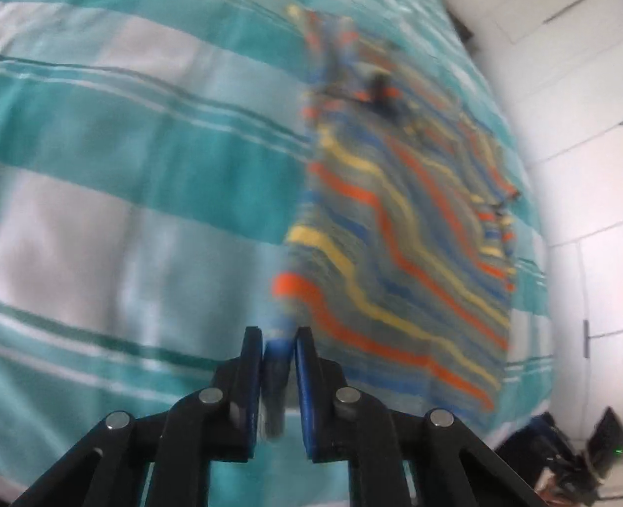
I'm trying to tell which is farther from the camera, the bed seen at (82, 177) or point (326, 366). Answer in a sentence. -> In this photo, of the bed seen at (82, 177) and point (326, 366), the more distant one is the bed seen at (82, 177).
What's the distance from my viewpoint to the striped shirt seen at (399, 247)? Answer in a sentence. -> The depth at the striped shirt seen at (399, 247) is 23.1 cm.
Is it point (529, 253) or point (485, 230) that's closer to the camera? Answer in a sentence. -> Looking at point (529, 253) and point (485, 230), the camera sits closer to point (485, 230).
Check whether the distance from the camera to point (120, 232) exceeds 8 cm. Answer yes or no. -> yes
Looking at this photo, what's the depth of point (219, 165)? Tell me briefly. -> The camera is separated from point (219, 165) by 17.6 cm.
camera to point (466, 169) distance pls
Tell me briefly. -> The distance between the lens and point (466, 169) is 35.8 cm.
From the camera, how far is point (72, 246)? Tell me briefly. -> The depth at point (72, 246) is 11.7 cm.
